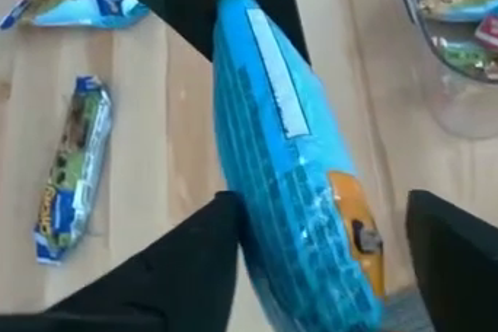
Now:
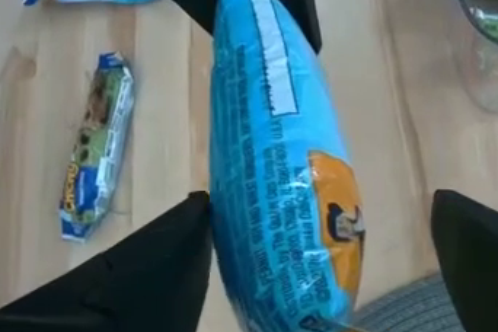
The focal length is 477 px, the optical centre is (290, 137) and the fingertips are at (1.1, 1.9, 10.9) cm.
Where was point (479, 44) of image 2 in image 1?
[443, 70]
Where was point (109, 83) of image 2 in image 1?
[87, 107]
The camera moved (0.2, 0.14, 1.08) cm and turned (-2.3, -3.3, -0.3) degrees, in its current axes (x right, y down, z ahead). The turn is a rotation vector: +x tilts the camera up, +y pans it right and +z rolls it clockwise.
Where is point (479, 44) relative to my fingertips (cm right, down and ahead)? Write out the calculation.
Match in image 1: (443, 70)
Lens distortion: small
With the camera's turn undone = (443, 70) rotated by (2.3, 3.3, 0.3) degrees = (475, 50)
Parallax in y = 50 - 44 = 6 px, too small to triangulate
Depth ≈ 26.4 cm
Right of the camera = (x - centre x) * depth / focal length = (479 - 290) * 26.4 / 477 = 10.5 cm
Down from the camera = (y - centre y) * depth / focal length = (44 - 137) * 26.4 / 477 = -5.1 cm
From the fingertips = (right, down, depth) - fingertips = (10.5, -5.1, 26.4) - (1.1, 1.9, 10.9) = (9.4, -7.0, 15.5) cm
If I closed now, would that point be between the fingertips? no
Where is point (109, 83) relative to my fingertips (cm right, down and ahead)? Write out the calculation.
Match in image 1: (87, 107)
Lens distortion: small
With the camera's turn undone = (87, 107) rotated by (2.3, 3.3, 0.3) degrees = (118, 88)
Parallax in x = 118 - 109 = 9 px, too small to triangulate
Depth ≈ 32.8 cm
Right of the camera = (x - centre x) * depth / focal length = (109 - 290) * 32.8 / 477 = -12.4 cm
Down from the camera = (y - centre y) * depth / focal length = (83 - 137) * 32.8 / 477 = -3.7 cm
From the fingertips = (right, down, depth) - fingertips = (-12.4, -3.7, 32.8) - (1.1, 1.9, 10.9) = (-13.5, -5.6, 21.9) cm
If I closed now, would that point be between the fingertips? no
